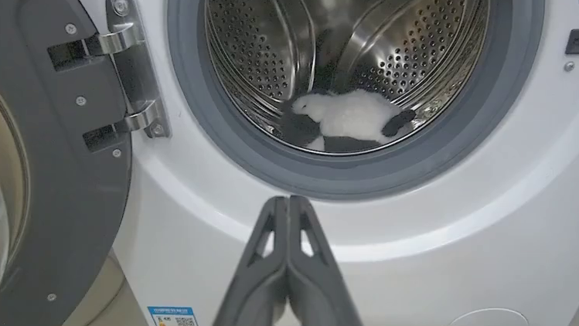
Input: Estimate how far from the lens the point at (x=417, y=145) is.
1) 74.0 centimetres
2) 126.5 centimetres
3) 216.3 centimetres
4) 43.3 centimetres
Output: 4
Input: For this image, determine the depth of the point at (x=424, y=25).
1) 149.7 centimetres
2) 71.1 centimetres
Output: 2
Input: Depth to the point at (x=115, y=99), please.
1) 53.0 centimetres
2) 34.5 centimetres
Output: 2
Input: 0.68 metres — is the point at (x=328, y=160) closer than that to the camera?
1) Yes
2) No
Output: 1
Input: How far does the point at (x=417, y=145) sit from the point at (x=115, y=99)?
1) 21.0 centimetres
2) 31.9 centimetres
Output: 2
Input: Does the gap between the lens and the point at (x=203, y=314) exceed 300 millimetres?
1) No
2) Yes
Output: 2
